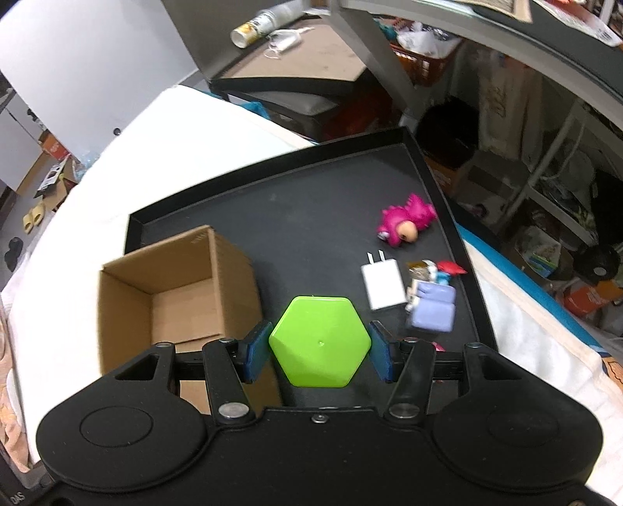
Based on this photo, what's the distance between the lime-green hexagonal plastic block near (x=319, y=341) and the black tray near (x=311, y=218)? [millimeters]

Best guess: 222mm.

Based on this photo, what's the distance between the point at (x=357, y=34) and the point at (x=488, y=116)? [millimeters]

Best guess: 330mm.

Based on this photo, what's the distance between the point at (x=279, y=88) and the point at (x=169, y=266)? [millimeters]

Best guess: 379mm.

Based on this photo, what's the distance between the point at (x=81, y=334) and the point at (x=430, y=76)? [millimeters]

Best guess: 706mm.

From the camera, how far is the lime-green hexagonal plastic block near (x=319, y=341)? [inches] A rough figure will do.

Around 5in.

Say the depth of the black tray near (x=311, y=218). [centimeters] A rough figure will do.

Its depth is about 32cm.

